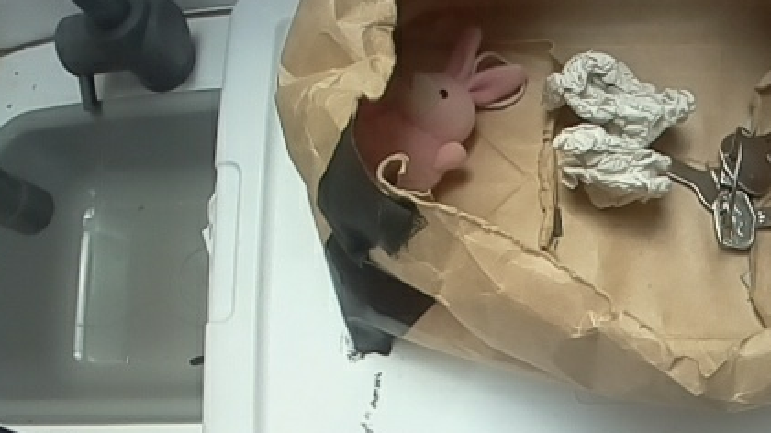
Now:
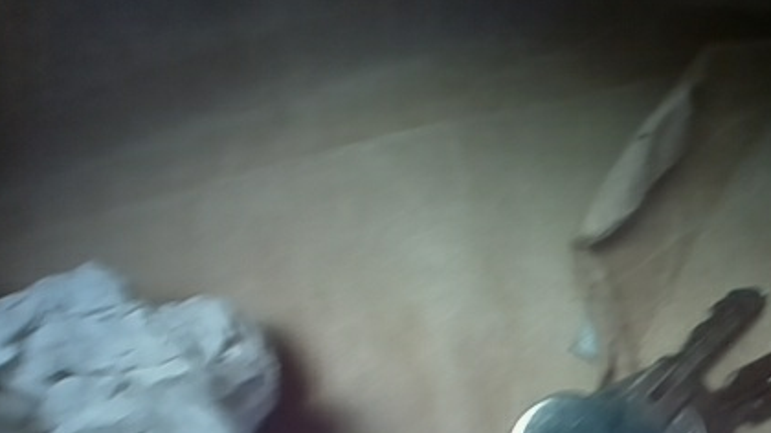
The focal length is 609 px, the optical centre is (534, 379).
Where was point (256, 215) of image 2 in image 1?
[648, 57]
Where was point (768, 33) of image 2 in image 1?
out of view
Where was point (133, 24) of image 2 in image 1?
out of view
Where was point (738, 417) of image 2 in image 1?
out of view
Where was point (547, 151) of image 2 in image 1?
[749, 62]
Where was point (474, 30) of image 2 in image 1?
[735, 16]
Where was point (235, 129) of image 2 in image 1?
[648, 27]
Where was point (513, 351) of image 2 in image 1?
[722, 122]
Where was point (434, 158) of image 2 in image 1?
[711, 54]
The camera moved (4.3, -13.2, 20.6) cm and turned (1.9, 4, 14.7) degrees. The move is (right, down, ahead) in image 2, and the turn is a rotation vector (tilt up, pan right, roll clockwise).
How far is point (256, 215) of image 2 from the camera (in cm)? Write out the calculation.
Same point in image 1: (648, 57)
Lens distortion: small
Corrected for the turn = (648, 57) rotated by (-1.9, -4, -14.7) degrees = (523, 71)
Disparity in x = 523 - 256 = 267 px
Pixels from centre = 523 - 534 = -11 px
Depth = (focal length * move right - pixels from centre * move ahead) / disparity = (609 * 4.3 - (-11) * 20.6) / 267 = (2618.7 - (-226.6)) / 267 = 2845.3 / 267 = 10.7 cm
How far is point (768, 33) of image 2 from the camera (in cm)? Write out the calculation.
Same point in image 1: out of view, so can't triangulate
Depth ≈ 10.2 cm
